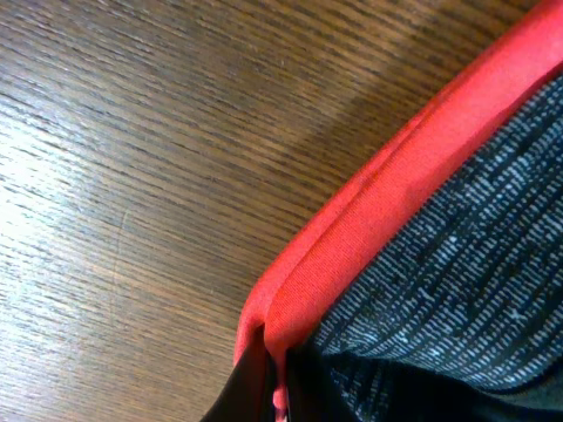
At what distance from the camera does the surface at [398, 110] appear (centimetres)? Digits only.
7.1
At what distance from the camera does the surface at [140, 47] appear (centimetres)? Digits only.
7.1
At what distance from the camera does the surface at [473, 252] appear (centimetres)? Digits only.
7.6
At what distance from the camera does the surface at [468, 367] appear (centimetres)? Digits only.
8.5
